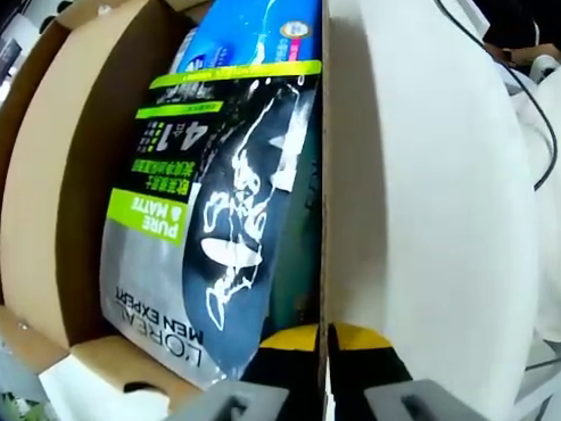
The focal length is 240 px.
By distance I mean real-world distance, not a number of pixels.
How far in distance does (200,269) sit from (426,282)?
5.27 inches

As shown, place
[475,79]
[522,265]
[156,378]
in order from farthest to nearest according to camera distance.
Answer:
[475,79], [522,265], [156,378]

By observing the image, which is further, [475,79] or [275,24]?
[475,79]

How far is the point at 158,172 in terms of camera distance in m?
0.109

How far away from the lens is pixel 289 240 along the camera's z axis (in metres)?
0.095

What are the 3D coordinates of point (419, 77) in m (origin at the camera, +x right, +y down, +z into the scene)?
(0.108, -0.112, 0.151)

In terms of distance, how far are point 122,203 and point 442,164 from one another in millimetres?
205

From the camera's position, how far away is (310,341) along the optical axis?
0.083m

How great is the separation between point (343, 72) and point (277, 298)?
17.3 cm

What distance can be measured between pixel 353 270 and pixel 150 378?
13.6cm

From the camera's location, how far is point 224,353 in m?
0.084

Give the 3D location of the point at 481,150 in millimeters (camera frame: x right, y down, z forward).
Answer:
(150, -49, 130)

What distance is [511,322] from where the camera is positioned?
103 millimetres

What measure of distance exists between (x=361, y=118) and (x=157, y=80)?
147mm

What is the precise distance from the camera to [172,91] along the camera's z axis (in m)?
0.122

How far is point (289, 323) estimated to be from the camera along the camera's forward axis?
9.8 centimetres

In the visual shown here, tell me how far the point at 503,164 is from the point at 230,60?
0.207 metres

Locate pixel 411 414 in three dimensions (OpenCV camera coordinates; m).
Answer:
(0.031, 0.053, 0.038)

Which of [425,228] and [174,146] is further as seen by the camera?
[425,228]

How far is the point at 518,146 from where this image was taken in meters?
0.120

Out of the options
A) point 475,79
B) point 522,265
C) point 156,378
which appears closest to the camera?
point 156,378

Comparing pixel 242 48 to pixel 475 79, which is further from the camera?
pixel 475 79

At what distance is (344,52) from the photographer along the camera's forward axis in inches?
6.69
